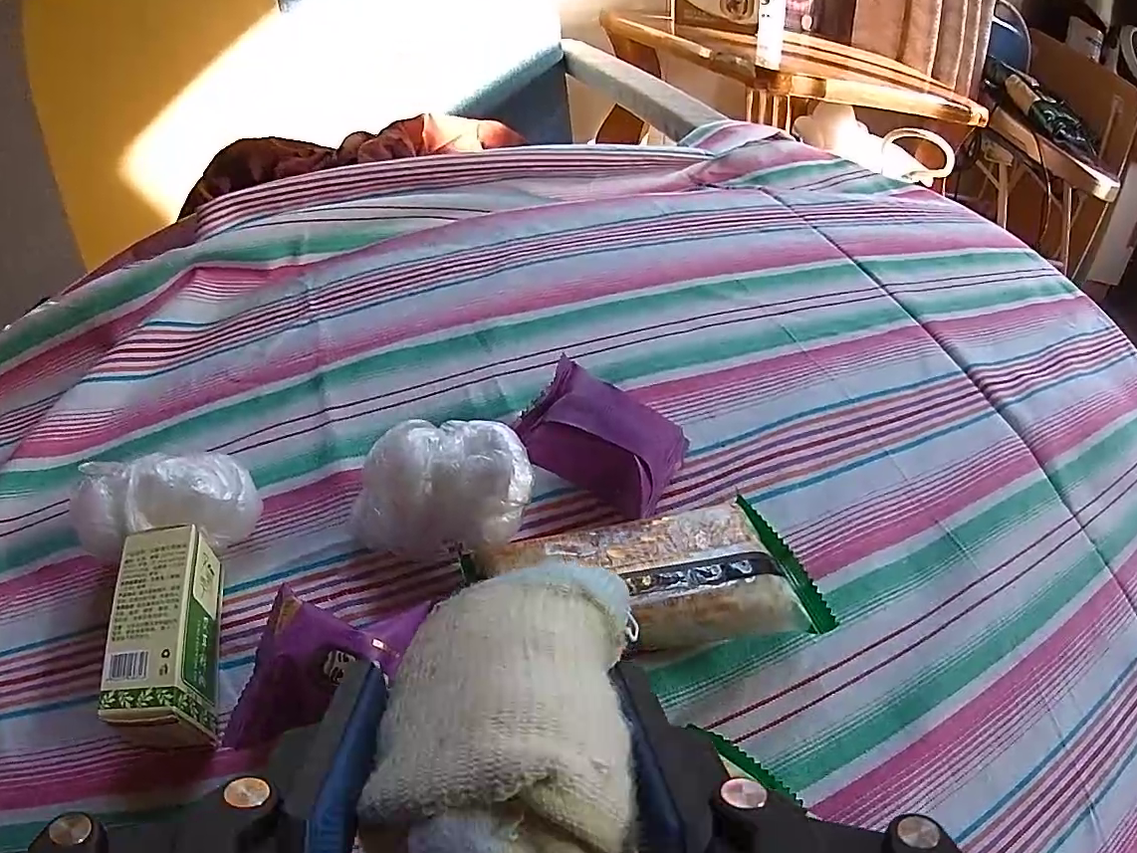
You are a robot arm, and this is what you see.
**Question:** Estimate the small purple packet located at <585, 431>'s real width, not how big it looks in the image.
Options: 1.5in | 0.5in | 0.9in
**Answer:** 1.5in

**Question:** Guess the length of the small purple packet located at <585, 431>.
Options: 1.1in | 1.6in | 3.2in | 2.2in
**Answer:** 2.2in

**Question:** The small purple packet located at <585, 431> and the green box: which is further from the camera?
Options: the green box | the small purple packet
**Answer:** the small purple packet

